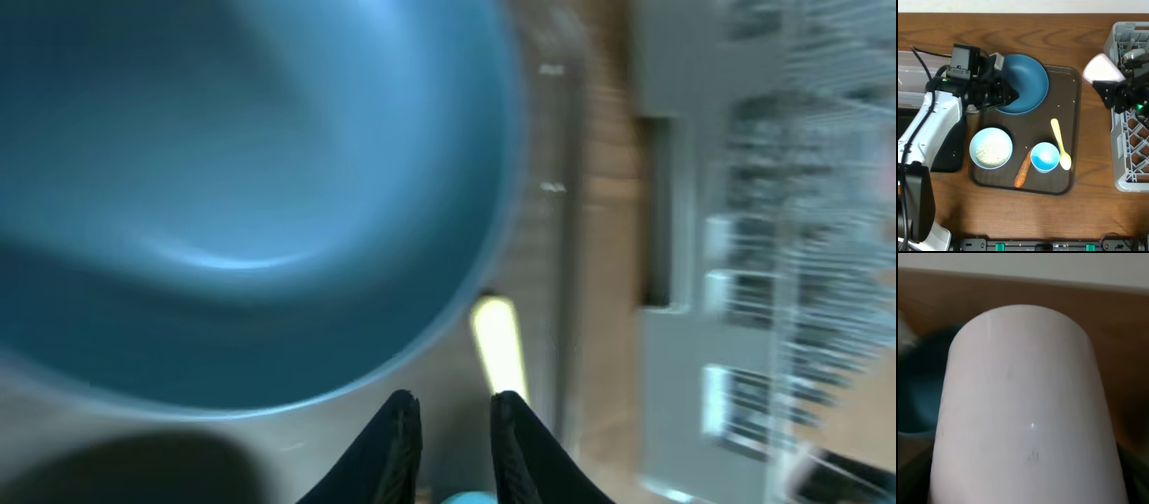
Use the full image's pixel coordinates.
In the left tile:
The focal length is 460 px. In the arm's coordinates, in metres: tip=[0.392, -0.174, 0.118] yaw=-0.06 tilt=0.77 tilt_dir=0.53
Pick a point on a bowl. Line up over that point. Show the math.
Bowl: at (238, 183)
Where the gripper would land: (282, 327)
Gap right in the picture ≈ -0.010 m
Gap up in the picture ≈ 0.056 m
Picture right, in the arm's axes = (cos(yaw), sin(yaw)) = (cos(-0.06), sin(-0.06)) = (0.998, -0.060)
Picture up, in the arm's axes = (-sin(yaw), cos(yaw)) = (0.060, 0.998)
Move = gap right × picture right + gap up × picture up = -0.010 × (0.998, -0.060) + 0.056 × (0.060, 0.998) = (-0.007, 0.056) m
Goal = tip + move = (0.392, -0.174) + (-0.007, 0.056) = (0.385, -0.118) m
Length of the move = √((-0.007)² + 0.056²) = 0.056 m
Lined up already (within 0.02 m)? 0.056 ≥ 0.02, so no
